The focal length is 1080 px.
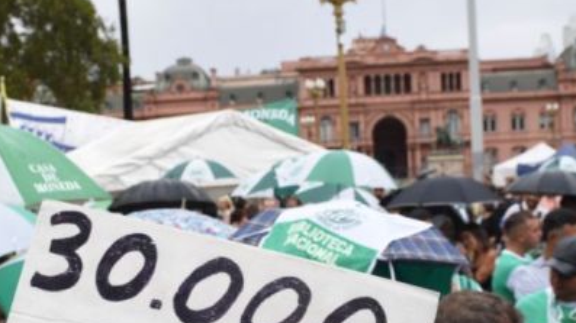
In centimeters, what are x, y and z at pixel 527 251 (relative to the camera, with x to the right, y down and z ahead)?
(168, 63, 759)

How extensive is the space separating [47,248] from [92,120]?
1305cm

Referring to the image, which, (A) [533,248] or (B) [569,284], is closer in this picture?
(B) [569,284]

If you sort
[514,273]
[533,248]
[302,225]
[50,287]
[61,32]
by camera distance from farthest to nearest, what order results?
[61,32]
[533,248]
[514,273]
[302,225]
[50,287]

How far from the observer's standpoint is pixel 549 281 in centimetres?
589

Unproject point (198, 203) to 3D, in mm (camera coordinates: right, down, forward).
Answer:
(-752, 353, 8983)

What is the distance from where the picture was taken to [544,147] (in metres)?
22.7

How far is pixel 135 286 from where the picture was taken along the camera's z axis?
6.16 feet

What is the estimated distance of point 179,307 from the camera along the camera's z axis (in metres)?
1.87

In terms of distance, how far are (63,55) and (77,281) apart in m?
31.2

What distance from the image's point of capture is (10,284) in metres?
5.56

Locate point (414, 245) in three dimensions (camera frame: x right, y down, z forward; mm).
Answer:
(560, 374, 4788)

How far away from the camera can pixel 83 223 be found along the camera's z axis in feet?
6.18

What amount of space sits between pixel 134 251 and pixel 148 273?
1.8 inches

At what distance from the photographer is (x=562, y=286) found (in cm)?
523

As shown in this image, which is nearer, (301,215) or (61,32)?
(301,215)

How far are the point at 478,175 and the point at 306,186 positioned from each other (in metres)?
8.46

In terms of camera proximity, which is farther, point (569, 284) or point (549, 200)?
point (549, 200)

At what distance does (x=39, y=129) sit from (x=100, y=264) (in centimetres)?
1262

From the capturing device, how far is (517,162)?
22.8m

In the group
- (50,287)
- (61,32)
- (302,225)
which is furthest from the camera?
(61,32)

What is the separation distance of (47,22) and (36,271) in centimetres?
3121

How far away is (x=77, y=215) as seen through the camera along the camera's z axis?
1.90m
